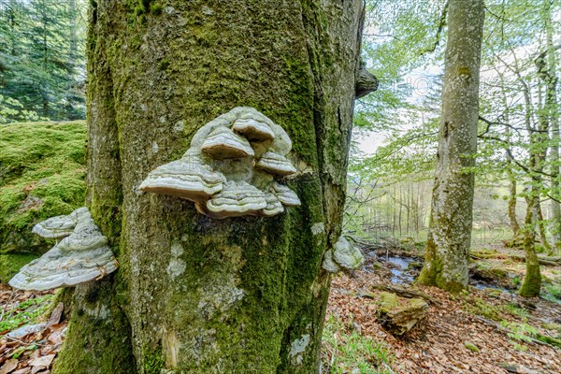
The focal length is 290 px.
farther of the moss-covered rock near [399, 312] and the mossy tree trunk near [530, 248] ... the mossy tree trunk
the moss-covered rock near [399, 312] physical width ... 47 cm
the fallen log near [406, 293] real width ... 11 cm
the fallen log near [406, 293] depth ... 358 cm
